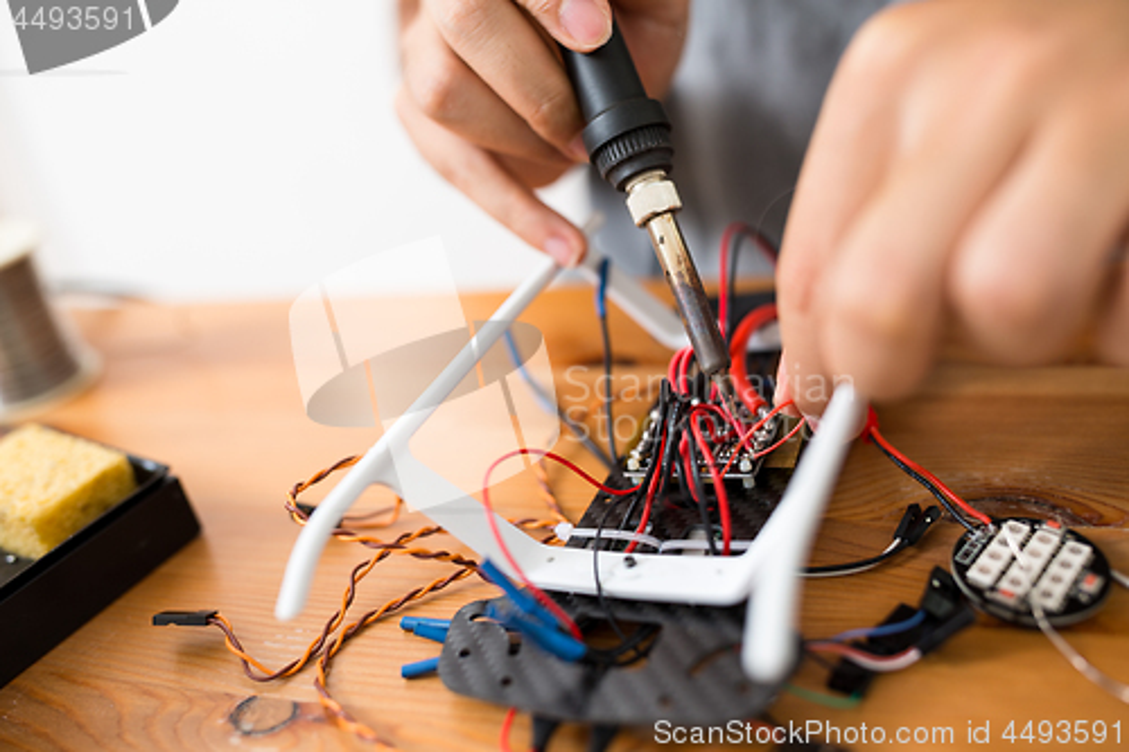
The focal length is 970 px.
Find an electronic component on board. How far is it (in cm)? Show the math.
Location: (1033, 572)
Endpoints: (954, 561), (1109, 583)
Apparent span = sqrt((1109 - 954)^2 + (583 - 561)^2) = 157 px
Actual span: about 3.8 cm
Depth = focal length * actual span / apparent span = 970 * 3.8 / 157 = 23.5 cm
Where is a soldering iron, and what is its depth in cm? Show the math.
Location: (644, 181)
Endpoints: (594, 50), (730, 403)
Apparent span = sqrt((730 - 594)^2 + (403 - 50)^2) = 378 px
Actual span: about 11.2 cm
Depth = focal length * actual span / apparent span = 970 * 11.2 / 378 = 28.7 cm
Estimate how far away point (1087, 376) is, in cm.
32.0
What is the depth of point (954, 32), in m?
0.196
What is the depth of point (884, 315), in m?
0.195
